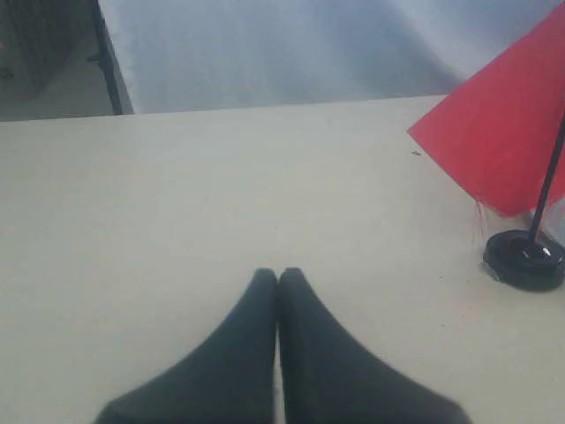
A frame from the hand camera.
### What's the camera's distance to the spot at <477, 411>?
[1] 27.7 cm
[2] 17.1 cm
[1] 27.7 cm

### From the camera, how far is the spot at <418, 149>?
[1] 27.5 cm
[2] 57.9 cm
[2] 57.9 cm

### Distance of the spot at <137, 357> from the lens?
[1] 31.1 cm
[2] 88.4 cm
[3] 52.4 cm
[1] 31.1 cm

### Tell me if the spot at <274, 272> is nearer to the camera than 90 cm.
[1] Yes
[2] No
[1] Yes

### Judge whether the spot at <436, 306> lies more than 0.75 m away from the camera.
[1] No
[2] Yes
[1] No

